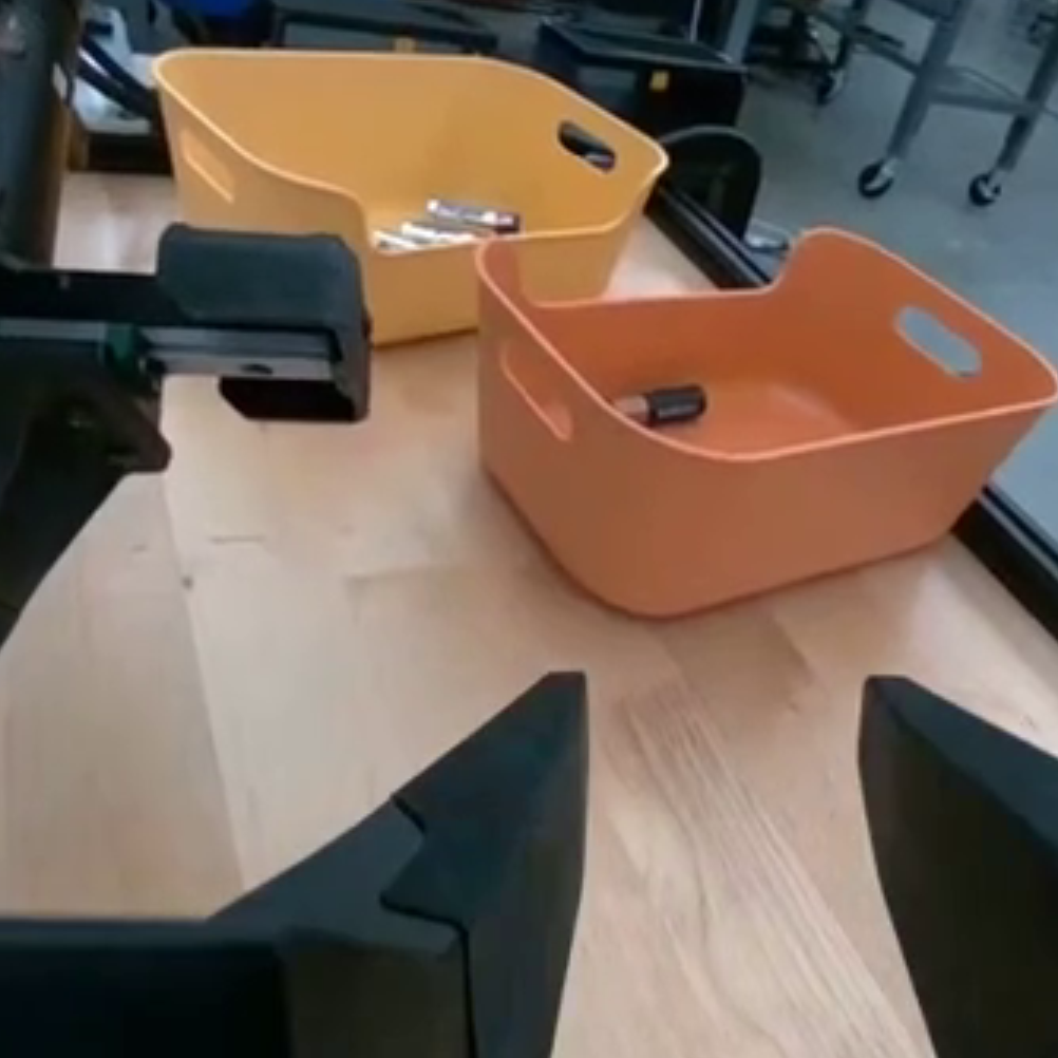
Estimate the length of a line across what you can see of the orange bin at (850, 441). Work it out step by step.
True span ~ 19.9 cm
Edges: (479, 434), (1039, 412)
Span in the image = sqrt((1039 - 479)**2 + (434 - 412)**2) = 560 px
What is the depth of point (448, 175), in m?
0.556
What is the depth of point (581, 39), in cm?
234.0
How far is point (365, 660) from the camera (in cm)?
30.3
